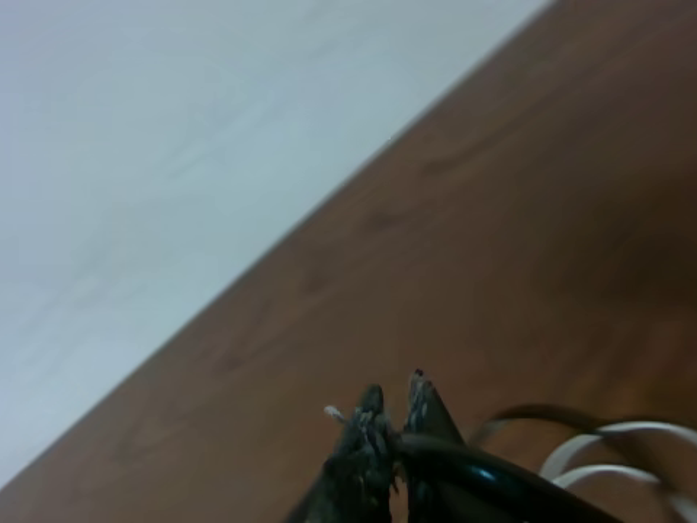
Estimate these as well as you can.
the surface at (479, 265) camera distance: 37 cm
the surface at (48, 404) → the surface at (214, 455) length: 32 cm
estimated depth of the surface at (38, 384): 63 cm
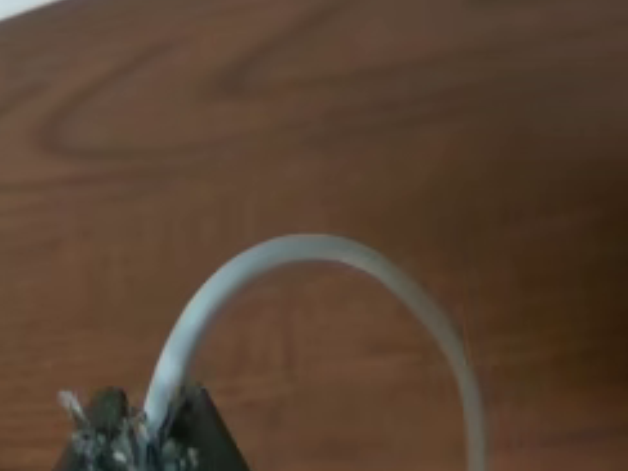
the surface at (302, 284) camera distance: 37 cm
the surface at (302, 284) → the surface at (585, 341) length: 11 cm
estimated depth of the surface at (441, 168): 38 cm
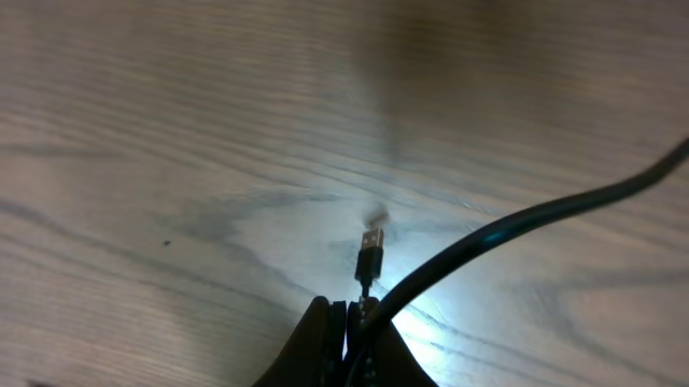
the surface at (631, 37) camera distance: 17 cm
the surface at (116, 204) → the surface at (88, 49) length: 10 cm
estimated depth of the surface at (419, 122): 19 cm
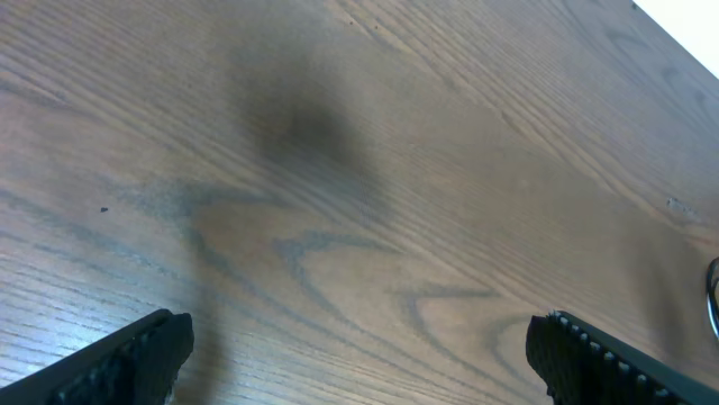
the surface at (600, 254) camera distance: 43 cm
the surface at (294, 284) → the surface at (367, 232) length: 7 cm
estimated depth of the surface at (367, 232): 31 cm
